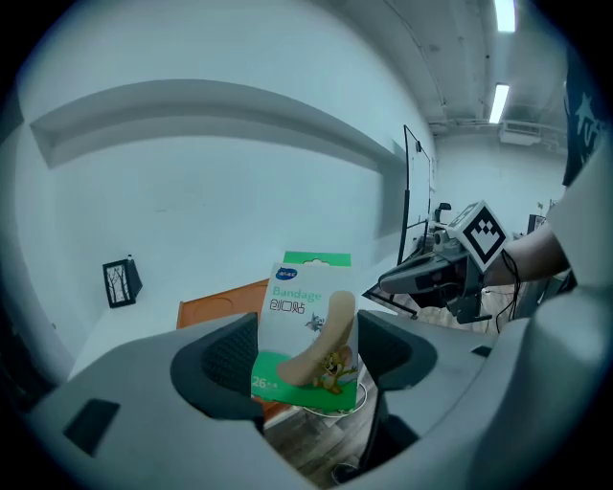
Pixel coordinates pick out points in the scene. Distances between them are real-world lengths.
**Question:** So how far is the point at column 174, row 235 from the point at column 212, row 193?
**Answer:** 26.4 centimeters

**Question:** Depth estimate for the point at column 365, row 135, please.
**Answer:** 95.0 centimeters

**Question:** I wonder if the point at column 174, row 235 is further away from the camera than the point at column 206, row 259.
**Answer:** No

**Question:** Depth reading at the point at column 394, row 199?
**Answer:** 184.3 centimeters

**Question:** Does the point at column 419, row 157 appear closer to the camera than the point at column 212, row 193 in this picture?
**Answer:** No

**Question:** Distance of the point at column 179, row 230 from camera < 29 centimeters?
**Answer:** No

